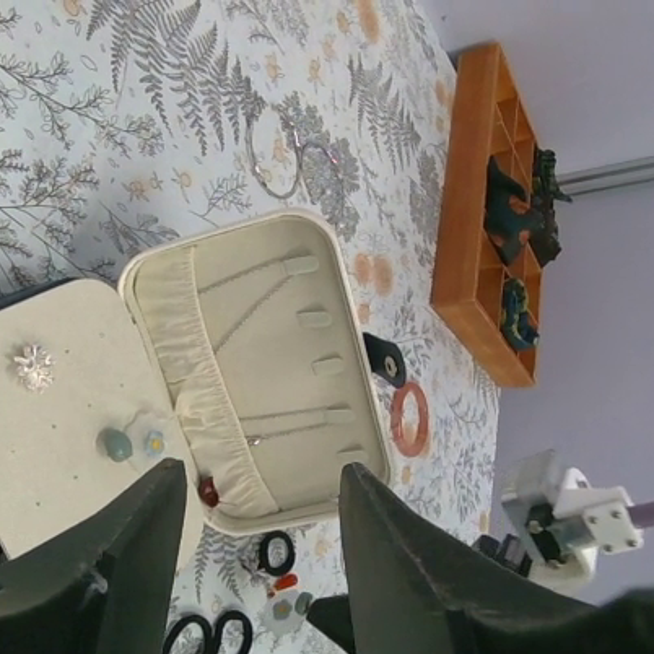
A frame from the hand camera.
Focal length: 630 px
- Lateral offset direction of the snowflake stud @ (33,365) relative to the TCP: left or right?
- Left!
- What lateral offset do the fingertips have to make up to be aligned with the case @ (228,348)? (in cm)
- Looks like 1.7 centimetres to the left.
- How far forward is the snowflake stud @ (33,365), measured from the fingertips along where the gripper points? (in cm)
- I'd say 9.6 centimetres.
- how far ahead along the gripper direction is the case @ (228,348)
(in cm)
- 14.2 centimetres ahead.
